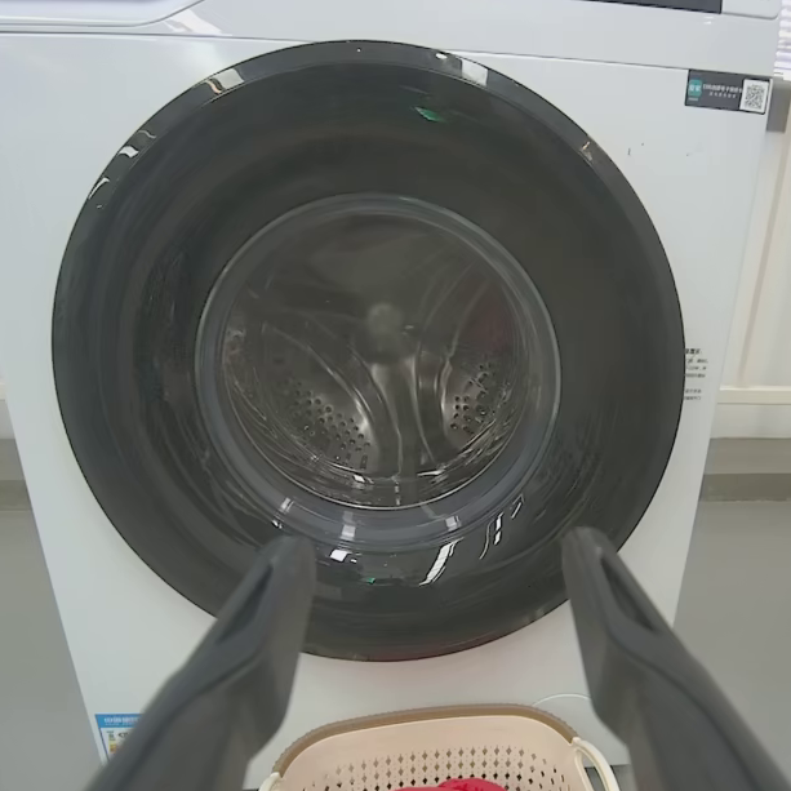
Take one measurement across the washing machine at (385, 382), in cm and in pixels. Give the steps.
Actual size ≈ 60.0 cm
Edges: (5, 382), (716, 382)
Size in pixels = 716 - 5 = 711 px
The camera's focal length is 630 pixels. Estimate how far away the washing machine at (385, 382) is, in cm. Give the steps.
Distance = focal length × actual size / size in pixels = 630 × 60.0 / 711 = 53.2 cm
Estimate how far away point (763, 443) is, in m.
1.74
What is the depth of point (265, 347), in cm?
55.5
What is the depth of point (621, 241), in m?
0.46
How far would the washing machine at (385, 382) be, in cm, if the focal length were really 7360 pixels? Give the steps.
Distance = focal length × actual size / size in pixels = 7360 × 60.0 / 711 = 621.1 cm
